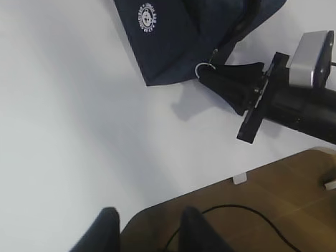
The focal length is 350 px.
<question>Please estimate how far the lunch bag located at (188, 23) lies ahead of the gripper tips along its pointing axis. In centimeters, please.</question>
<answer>31.8 centimeters</answer>
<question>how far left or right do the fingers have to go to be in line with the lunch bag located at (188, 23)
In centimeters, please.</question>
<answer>4.5 centimeters right</answer>
